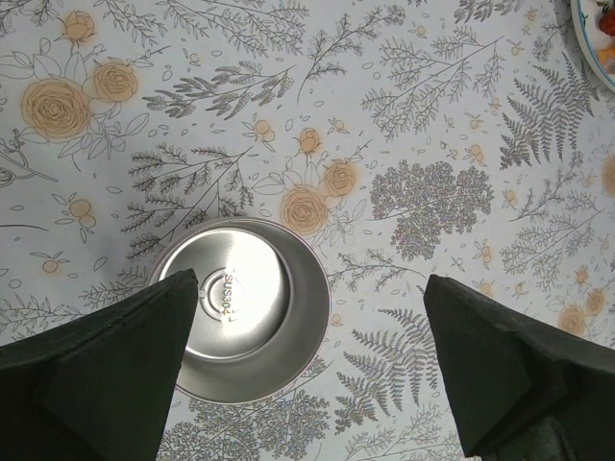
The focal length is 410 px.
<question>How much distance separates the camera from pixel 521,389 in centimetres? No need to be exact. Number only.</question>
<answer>8</answer>
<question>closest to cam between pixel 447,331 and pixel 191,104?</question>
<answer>pixel 447,331</answer>
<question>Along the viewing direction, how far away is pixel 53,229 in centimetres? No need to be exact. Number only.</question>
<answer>27</answer>
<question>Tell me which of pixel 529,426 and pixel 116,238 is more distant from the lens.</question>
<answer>pixel 116,238</answer>
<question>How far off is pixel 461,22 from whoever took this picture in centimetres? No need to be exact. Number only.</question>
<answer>37</answer>
